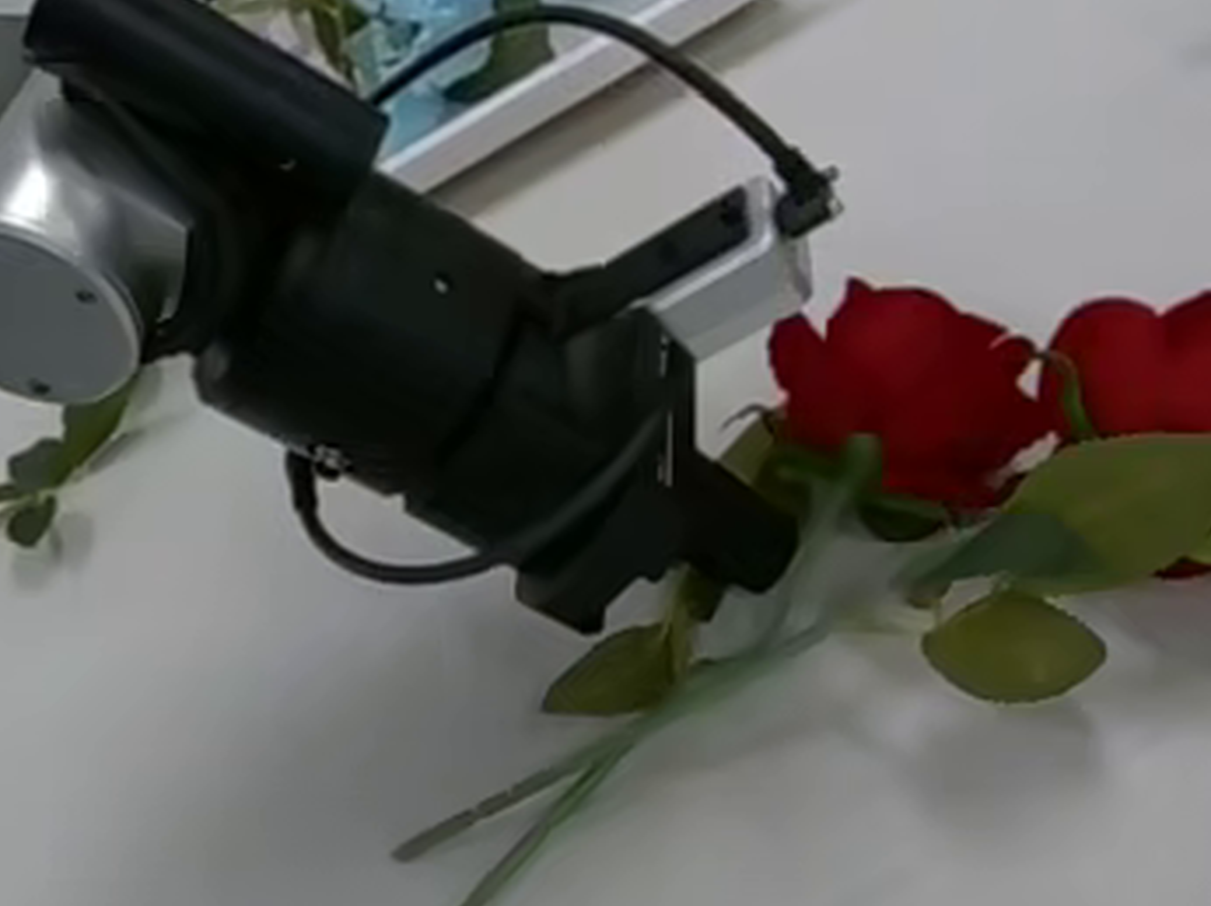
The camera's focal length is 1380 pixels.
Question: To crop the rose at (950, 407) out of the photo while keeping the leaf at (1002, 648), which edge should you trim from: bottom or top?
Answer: top

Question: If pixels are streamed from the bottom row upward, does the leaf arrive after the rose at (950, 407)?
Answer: no

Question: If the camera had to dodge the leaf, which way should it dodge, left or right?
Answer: left

